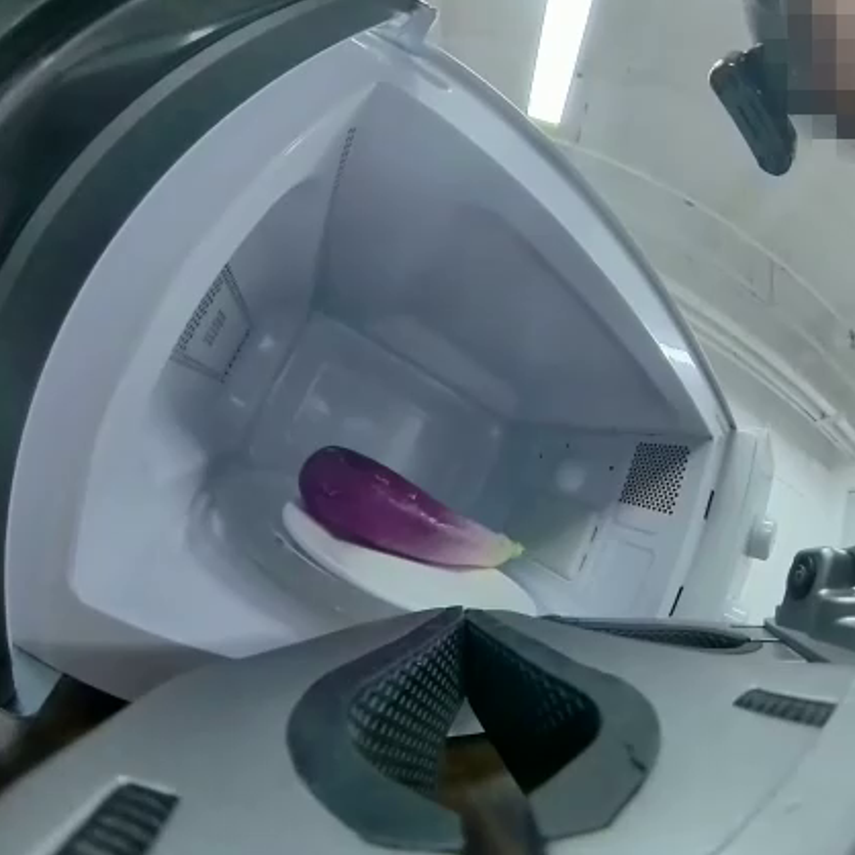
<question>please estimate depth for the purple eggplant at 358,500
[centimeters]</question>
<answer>15.2 centimeters</answer>
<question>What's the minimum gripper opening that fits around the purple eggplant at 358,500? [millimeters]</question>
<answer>37 millimeters</answer>
